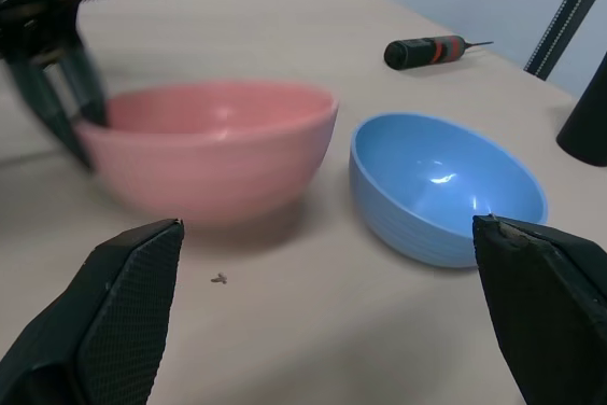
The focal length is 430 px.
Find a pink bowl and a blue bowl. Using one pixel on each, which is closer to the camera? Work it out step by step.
Pink bowl: at (233, 179), depth ~ 20.6 cm
Blue bowl: at (423, 173), depth ~ 32.4 cm
Depths: 20.6 < 32.4
Closer: pink bowl
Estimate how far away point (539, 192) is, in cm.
26.8
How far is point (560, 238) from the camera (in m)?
0.07
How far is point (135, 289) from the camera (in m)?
0.07
